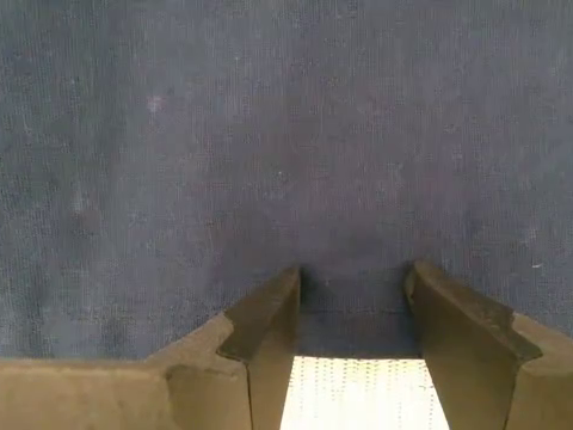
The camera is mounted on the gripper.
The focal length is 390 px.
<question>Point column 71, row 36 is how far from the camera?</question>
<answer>Point column 71, row 36 is at a depth of 12.3 centimeters.</answer>
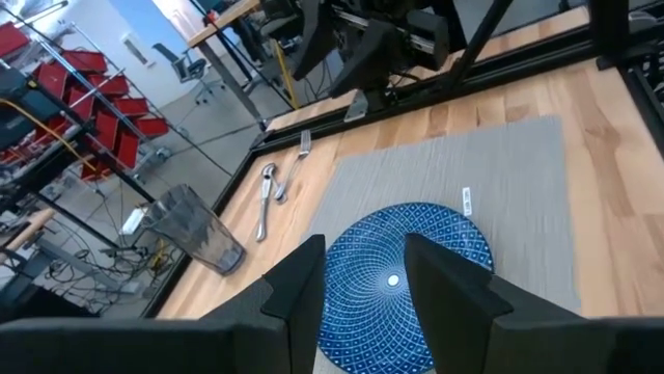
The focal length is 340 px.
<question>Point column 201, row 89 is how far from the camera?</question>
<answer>Point column 201, row 89 is at a depth of 482.0 centimeters.</answer>
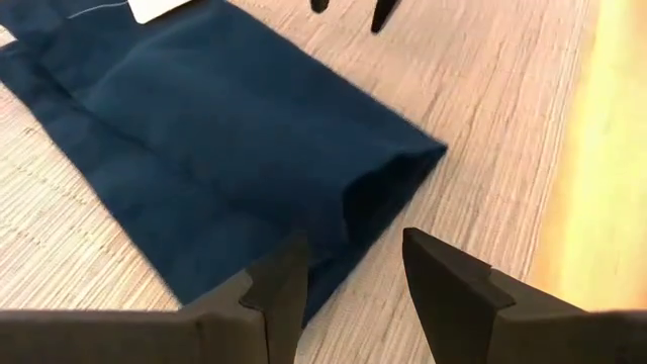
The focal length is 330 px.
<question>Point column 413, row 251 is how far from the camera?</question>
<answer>Point column 413, row 251 is at a depth of 9.3 centimeters.</answer>
